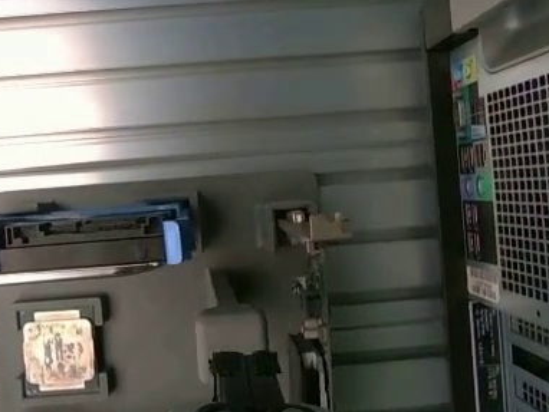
Prompt: Tell me the distance from the viewpoint to point (418, 274).
Response: About 39.0 centimetres.

Prompt: How far away from the viewer does point (497, 386) sit?
Response: About 38.0 centimetres.

Prompt: Give the depth of point (378, 102) relative to the camera.
Response: About 38.4 centimetres.

Prompt: How far does the camera sit from point (492, 335)?
Response: About 37.9 centimetres.

Prompt: Compare point (328, 39) with point (311, 335): which one is closer to the camera?
Response: Point (311, 335).

Prompt: What is the direct line distance between point (378, 102) and point (328, 39)?
Response: About 5.4 centimetres.

Prompt: In the actual world, point (418, 274) is how far from point (492, 335)?
Response: About 5.7 centimetres.

